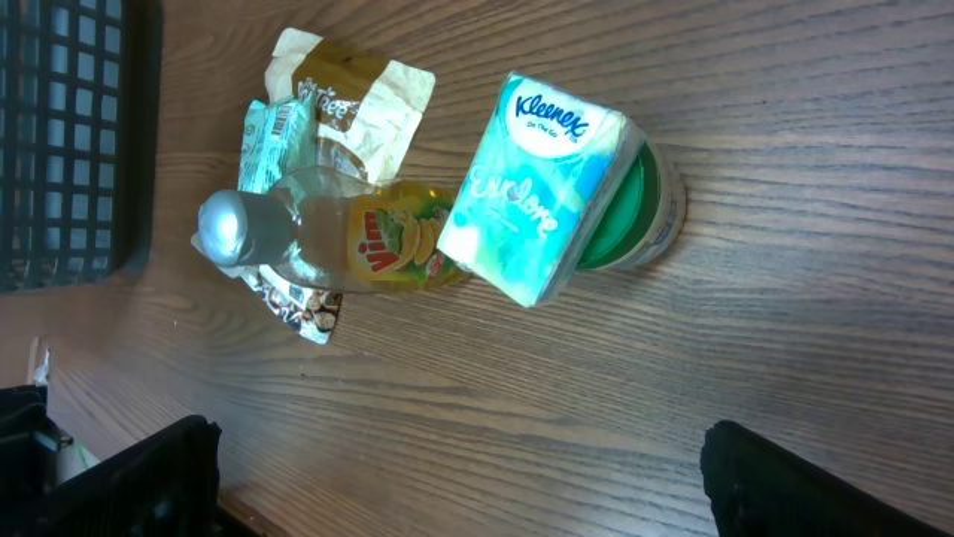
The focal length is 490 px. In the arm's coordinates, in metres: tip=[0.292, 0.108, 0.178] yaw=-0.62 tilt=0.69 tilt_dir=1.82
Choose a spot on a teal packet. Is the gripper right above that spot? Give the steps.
Teal packet: pixel (279, 124)
Going straight down, the gripper lands at: (665, 331)
Gap right in the picture ≈ -0.250 m
Gap up in the picture ≈ 0.134 m
Picture right, in the arm's axes = (cos(yaw), sin(yaw)) = (cos(-0.62), sin(-0.62)) = (0.814, -0.581)
Picture up, in the arm's axes = (-sin(yaw), cos(yaw)) = (0.581, 0.814)
Move = gap right × picture right + gap up × picture up = -0.250 × (0.814, -0.581) + 0.134 × (0.581, 0.814) = (-0.126, 0.254) m
Goal = tip + move = (0.292, 0.108) + (-0.126, 0.254) = (0.166, 0.362) m
Distance to move = √((-0.126)² + 0.254²) = 0.284 m
Lined up (within 0.02 m)? 0.284 ≥ 0.02, so no
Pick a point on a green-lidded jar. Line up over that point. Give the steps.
Green-lidded jar: pixel (637, 230)
Going straight down, the gripper lands at: (665, 331)
Gap right in the picture ≈ 0.003 m
Gap up in the picture ≈ 0.049 m
Picture right, in the arm's axes = (cos(yaw), sin(yaw)) = (cos(-0.62), sin(-0.62)) = (0.814, -0.581)
Picture up, in the arm's axes = (-sin(yaw), cos(yaw)) = (0.581, 0.814)
Move = gap right × picture right + gap up × picture up = 0.003 × (0.814, -0.581) + 0.049 × (0.581, 0.814) = (0.031, 0.038) m
Goal = tip + move = (0.292, 0.108) + (0.031, 0.038) = (0.323, 0.146) m
Distance to move = √(0.031² + 0.038²) = 0.049 m
Lined up before the move (within 0.02 m)? 0.049 ≥ 0.02, so no
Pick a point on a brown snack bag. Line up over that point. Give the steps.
Brown snack bag: pixel (373, 91)
Going straight down, the gripper lands at: (665, 331)
Gap right in the picture ≈ -0.197 m
Gap up in the picture ≈ 0.158 m
Picture right, in the arm's axes = (cos(yaw), sin(yaw)) = (cos(-0.62), sin(-0.62)) = (0.814, -0.581)
Picture up, in the arm's axes = (-sin(yaw), cos(yaw)) = (0.581, 0.814)
Move = gap right × picture right + gap up × picture up = -0.197 × (0.814, -0.581) + 0.158 × (0.581, 0.814) = (-0.069, 0.243) m
Goal = tip + move = (0.292, 0.108) + (-0.069, 0.243) = (0.223, 0.351) m
Distance to move = √((-0.069)² + 0.243²) = 0.253 m
Lined up before the move (within 0.02 m)? 0.253 ≥ 0.02, so no
